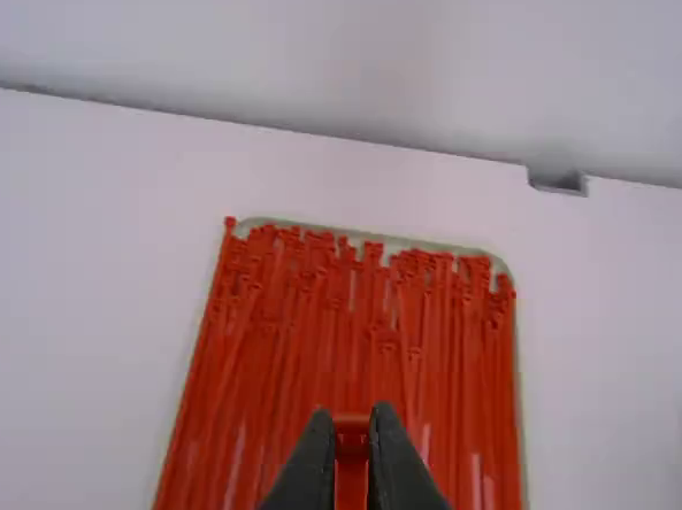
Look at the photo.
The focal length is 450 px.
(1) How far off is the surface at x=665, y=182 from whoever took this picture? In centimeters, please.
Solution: 51.0
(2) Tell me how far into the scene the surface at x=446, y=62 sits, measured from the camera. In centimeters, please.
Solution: 41.0
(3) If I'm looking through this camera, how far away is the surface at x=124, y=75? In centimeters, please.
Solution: 45.7
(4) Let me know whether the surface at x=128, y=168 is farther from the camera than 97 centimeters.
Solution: no
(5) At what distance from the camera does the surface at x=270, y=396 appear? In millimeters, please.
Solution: 336
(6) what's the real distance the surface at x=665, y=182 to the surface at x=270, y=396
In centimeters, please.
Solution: 50.2
